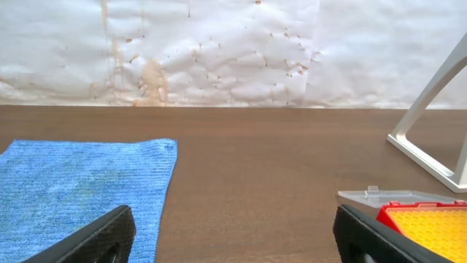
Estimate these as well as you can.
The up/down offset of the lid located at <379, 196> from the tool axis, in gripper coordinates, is 17.2 centimeters down.
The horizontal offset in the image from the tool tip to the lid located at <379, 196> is 21.5 centimeters to the right.
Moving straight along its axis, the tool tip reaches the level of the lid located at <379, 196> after 21.8 centimeters.
